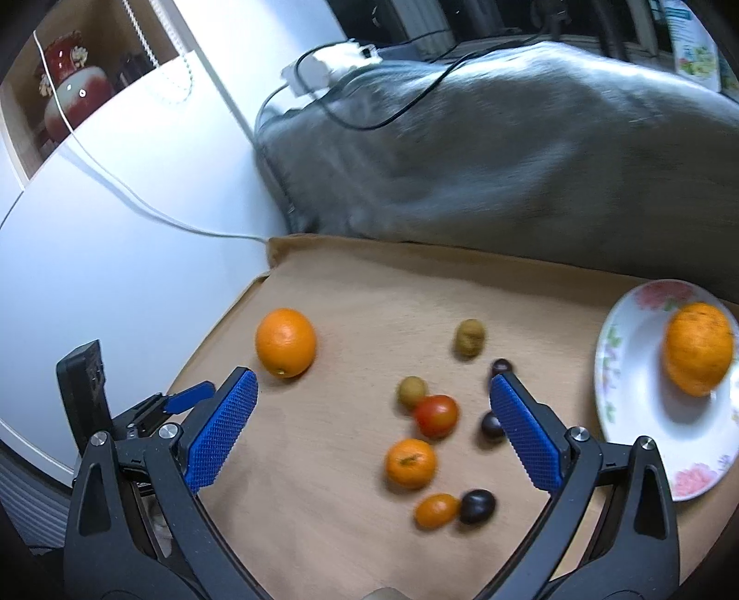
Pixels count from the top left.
Q1. What's the z-distance of pixel (411, 373) from the camera?
[A] 24 centimeters
[B] 13 centimeters
A1. A

Q2. What depth would a depth sensor at the camera report for pixel (431, 226)?
[A] 27 centimeters
[B] 125 centimeters
[C] 58 centimeters
A2. A

Q3. the depth at pixel (301, 248)?
[A] 25 centimeters
[B] 42 centimeters
A3. B

